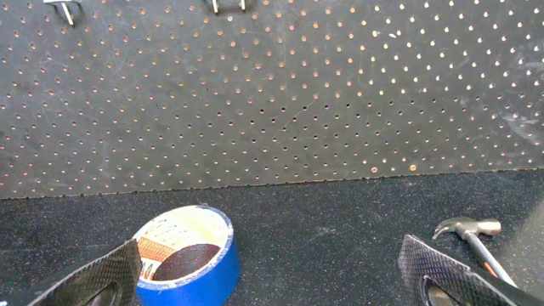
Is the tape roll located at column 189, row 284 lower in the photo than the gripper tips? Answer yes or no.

Yes

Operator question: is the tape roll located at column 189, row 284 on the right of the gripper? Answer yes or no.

No

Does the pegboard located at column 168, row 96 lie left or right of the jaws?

Left

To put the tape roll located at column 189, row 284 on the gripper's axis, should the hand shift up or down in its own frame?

Down

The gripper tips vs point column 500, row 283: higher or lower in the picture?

Higher

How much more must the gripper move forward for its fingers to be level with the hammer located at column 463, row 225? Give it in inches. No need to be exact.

About 5 inches

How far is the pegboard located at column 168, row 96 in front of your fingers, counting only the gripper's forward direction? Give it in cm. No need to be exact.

About 24 centimetres

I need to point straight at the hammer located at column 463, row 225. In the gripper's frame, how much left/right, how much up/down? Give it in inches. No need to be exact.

Right: 7 inches, then down: 4 inches

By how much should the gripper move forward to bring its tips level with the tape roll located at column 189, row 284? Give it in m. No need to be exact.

About 0.06 metres

